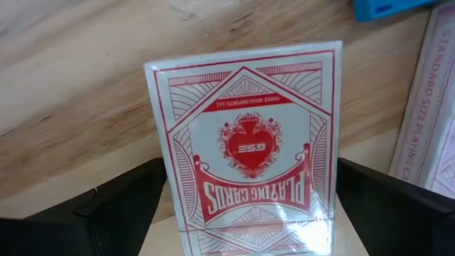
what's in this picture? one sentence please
a red and white pack of playing cards sits between two dark gripper fingers over a wooden surface, with another similar-looking pack and a bit of something blue at the right.

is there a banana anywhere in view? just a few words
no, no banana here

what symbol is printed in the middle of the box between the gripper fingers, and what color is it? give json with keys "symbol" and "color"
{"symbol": "heart", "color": "red"}

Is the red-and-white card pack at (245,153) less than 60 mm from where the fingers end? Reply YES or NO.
YES

